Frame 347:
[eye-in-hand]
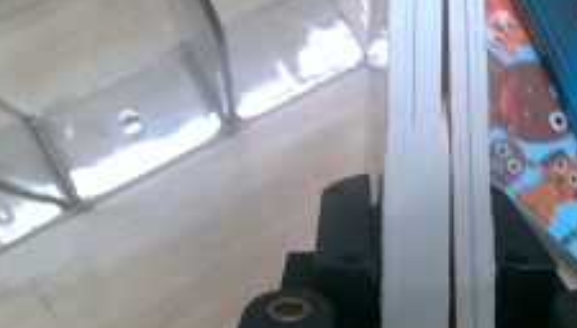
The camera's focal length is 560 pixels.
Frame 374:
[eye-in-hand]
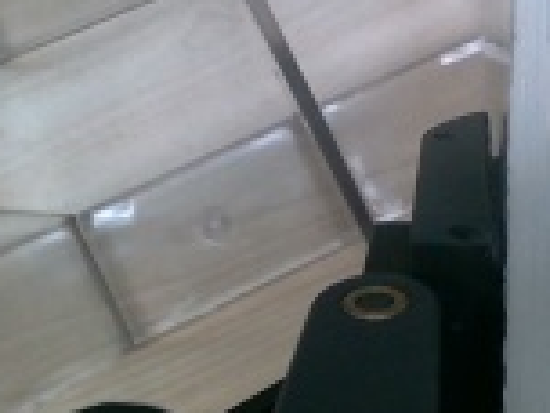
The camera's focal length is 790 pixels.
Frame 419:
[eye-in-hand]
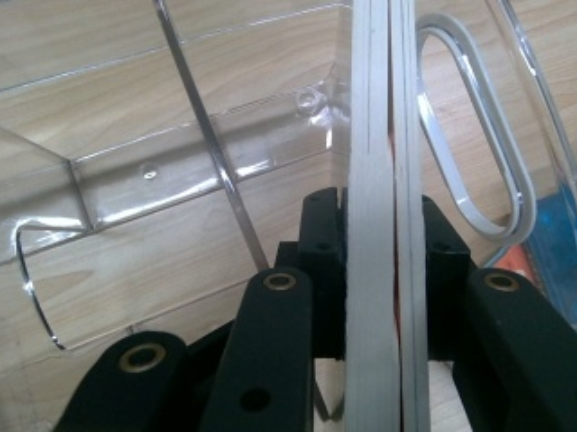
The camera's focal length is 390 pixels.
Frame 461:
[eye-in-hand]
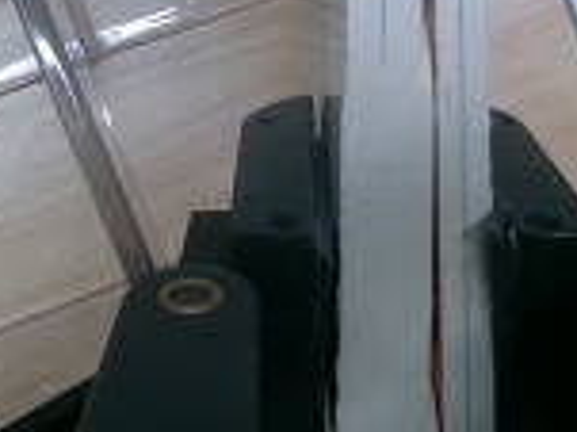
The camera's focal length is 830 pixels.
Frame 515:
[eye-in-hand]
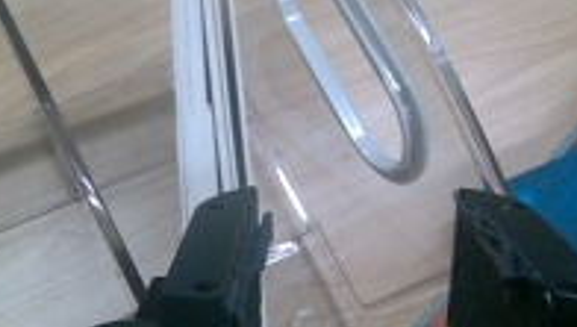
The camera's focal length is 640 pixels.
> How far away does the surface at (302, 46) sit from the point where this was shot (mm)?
199 mm
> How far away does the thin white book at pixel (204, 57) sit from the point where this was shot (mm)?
152 mm
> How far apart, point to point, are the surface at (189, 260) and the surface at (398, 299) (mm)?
208 mm
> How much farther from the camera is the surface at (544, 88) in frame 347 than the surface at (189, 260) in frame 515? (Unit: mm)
182 mm
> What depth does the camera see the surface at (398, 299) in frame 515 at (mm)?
277 mm
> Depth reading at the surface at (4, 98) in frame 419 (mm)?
230 mm
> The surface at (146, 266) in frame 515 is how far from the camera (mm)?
264 mm
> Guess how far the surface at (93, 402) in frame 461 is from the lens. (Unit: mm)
62 mm
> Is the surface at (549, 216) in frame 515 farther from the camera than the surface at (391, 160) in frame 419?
yep
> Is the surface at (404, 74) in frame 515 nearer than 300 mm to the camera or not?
yep
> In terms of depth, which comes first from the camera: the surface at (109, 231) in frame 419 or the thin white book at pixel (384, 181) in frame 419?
the thin white book at pixel (384, 181) in frame 419
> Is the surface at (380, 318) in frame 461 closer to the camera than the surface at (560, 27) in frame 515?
yep
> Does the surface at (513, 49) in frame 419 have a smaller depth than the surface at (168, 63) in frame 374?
yep
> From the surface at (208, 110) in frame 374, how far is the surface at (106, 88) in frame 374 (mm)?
32 mm
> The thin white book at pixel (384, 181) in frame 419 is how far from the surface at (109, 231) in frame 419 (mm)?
192 mm
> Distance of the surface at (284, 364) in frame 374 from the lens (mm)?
268 mm
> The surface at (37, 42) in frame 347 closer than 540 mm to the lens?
yep
